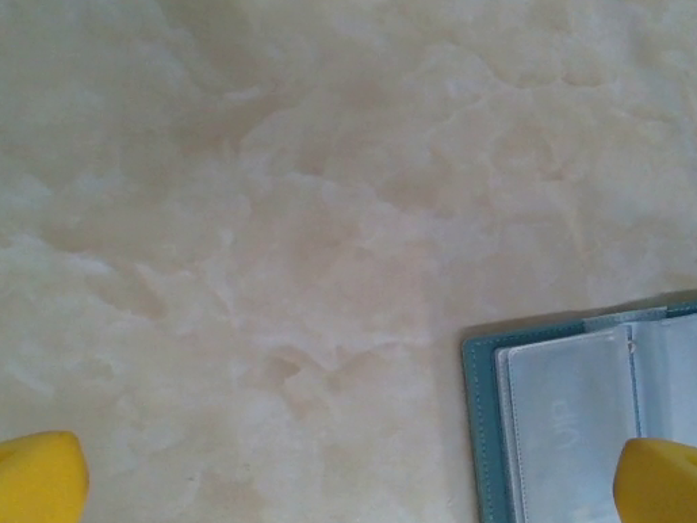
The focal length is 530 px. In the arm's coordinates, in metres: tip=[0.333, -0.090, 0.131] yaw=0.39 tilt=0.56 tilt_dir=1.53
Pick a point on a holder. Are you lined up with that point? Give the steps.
Holder: at (625, 413)
Going straight down, the gripper lands at: (271, 370)
Error right in the image: about 0.154 m
Error up in the image: about -0.022 m
Image right, in the arm's axes = (cos(yaw), sin(yaw)) = (cos(0.39), sin(0.39)) = (0.925, 0.380)
Image up, in the arm's axes = (-sin(yaw), cos(yaw)) = (-0.380, 0.925)
Move = error right * image right + error up * image up = 0.154 * (0.925, 0.380) + (-0.022) * (-0.380, 0.925) = (0.151, 0.038) m
New position = tip + move = (0.333, -0.090) + (0.151, 0.038) = (0.484, -0.052) m
Length of the move = sqrt(0.151^2 + 0.038^2) = 0.156 m
Lined up (within 0.02 m)? 0.156 >= 0.02, so no
